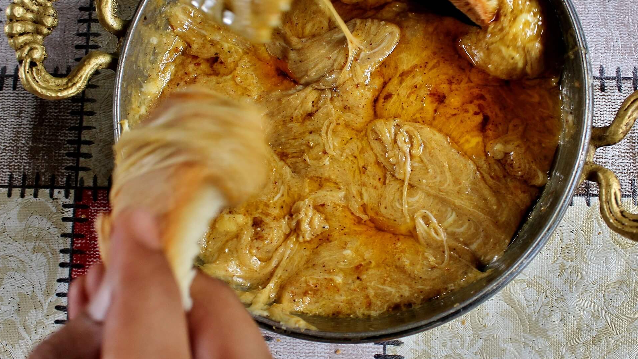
(1) open gripper how much for the piece of bread @ x=187, y=170? Tell me briefly.
Solution: About 41 millimetres across.
(2) The melted cheese dish @ x=373, y=134 — depth? Tell me briefly.
Solution: About 370 millimetres.
(3) the depth at the metal pan @ x=575, y=102? Tell me briefly.
Solution: 332 millimetres.
(4) what is distance of the piece of bread @ x=187, y=170 to the camera
Tell me briefly.
Solution: The piece of bread @ x=187, y=170 sits about 241 millimetres away.
(5) I'd like to know the distance between the metal pan @ x=575, y=102 and the melted cheese dish @ x=373, y=134. Tell me briefly.
Solution: Looks like 91 millimetres.
